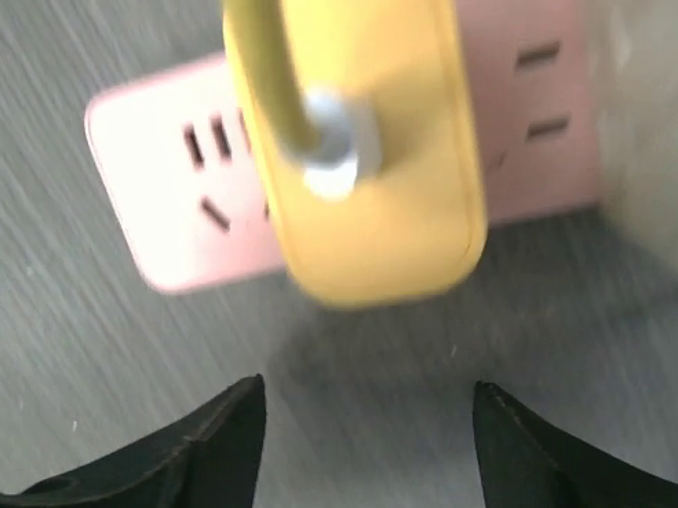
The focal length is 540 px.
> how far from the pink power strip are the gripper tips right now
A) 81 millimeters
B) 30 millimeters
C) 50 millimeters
A
